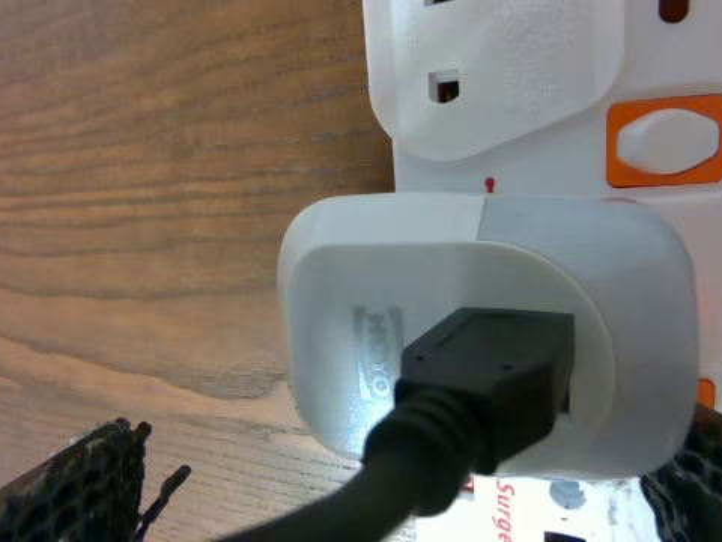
[INFO] measured distance the spot at <590, 458> to the spot at <647, 222> (centimetres): 3.6
[INFO] range offset the spot at <72, 107> behind the spot at <647, 222> (centimetres): 10.8
[INFO] estimated 3D distance, the spot at <345, 306> to the spot at <455, 222> (centimetres): 2.3
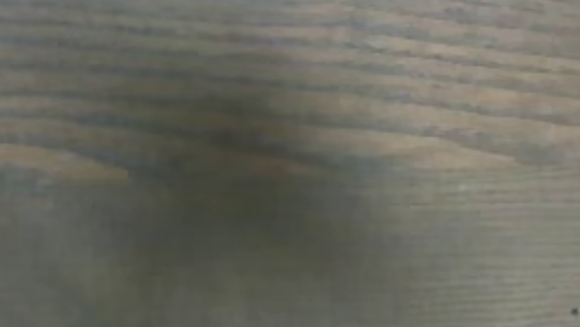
[INFO] measured distance the spot at <142, 208> to the spot at <126, 257> (centimetres): 2.0
[INFO] estimated 3D distance, the spot at <384, 129> to the spot at <384, 230> (centimetres): 4.6
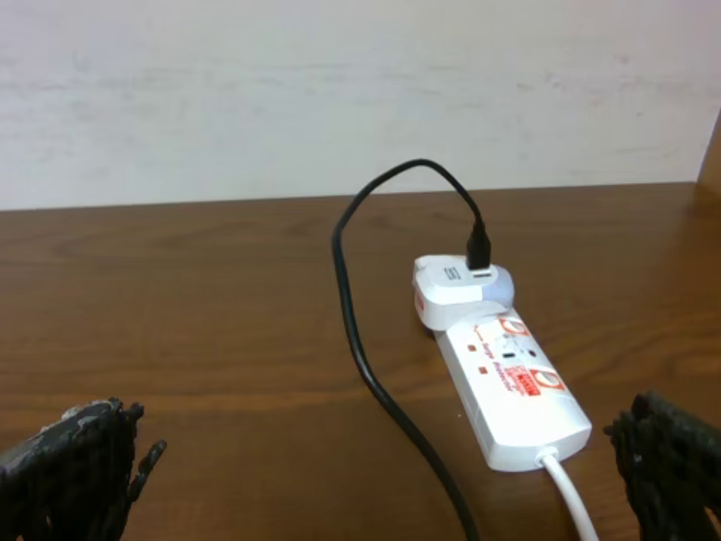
[INFO] measured distance the spot at <39, 427> to the spot at <718, 33> (centimetres): 78.0
[INFO] estimated 3D distance, the spot at <457, 217> to the spot at <696, 507> (centimetres): 50.0
